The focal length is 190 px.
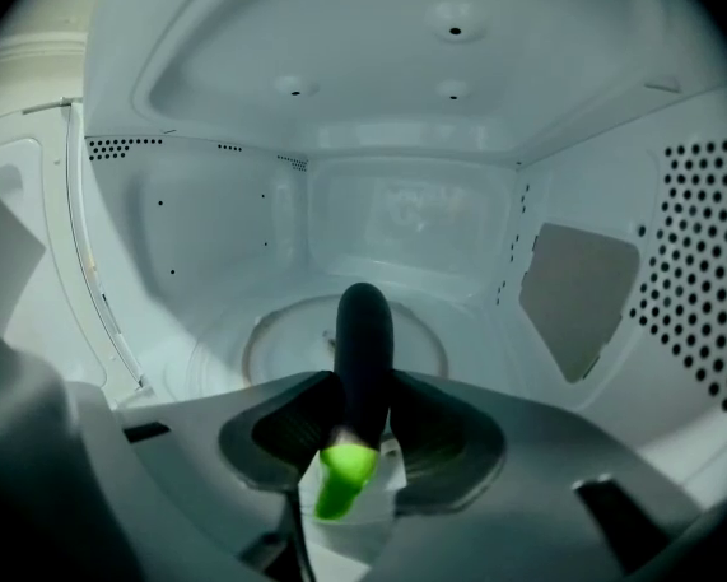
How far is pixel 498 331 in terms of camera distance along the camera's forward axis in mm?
171

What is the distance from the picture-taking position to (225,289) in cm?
19.0

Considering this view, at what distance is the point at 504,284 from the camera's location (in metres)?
0.184

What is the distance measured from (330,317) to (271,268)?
4.94 inches

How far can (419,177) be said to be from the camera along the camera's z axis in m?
0.210

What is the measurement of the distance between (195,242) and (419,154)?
0.259m

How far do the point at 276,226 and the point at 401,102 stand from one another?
0.703 ft

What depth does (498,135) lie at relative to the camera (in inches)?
4.66

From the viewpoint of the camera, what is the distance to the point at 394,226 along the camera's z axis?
251 millimetres

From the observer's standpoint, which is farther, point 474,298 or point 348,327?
point 474,298

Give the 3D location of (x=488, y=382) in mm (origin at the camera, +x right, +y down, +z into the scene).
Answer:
(92, 69, 122)

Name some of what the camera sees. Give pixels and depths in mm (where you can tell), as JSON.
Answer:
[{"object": "dark eggplant", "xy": [363, 336], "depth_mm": 116}, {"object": "glass turntable", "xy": [285, 336]}]

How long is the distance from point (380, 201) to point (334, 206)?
0.228 ft

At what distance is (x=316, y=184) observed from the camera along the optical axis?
0.253 m

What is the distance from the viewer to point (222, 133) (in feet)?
0.381

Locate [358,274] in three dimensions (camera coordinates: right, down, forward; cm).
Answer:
(-0.8, -2.5, 29.1)

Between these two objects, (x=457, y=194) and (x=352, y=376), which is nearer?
(x=352, y=376)

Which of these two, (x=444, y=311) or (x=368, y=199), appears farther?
(x=368, y=199)
